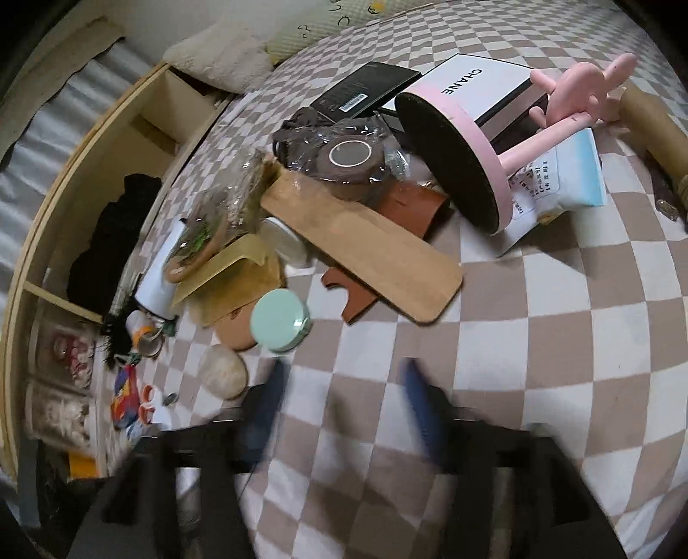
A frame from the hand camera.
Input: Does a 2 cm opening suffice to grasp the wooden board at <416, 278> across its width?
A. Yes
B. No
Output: B.
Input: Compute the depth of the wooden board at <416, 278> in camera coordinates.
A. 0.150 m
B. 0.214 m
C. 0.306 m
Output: A.
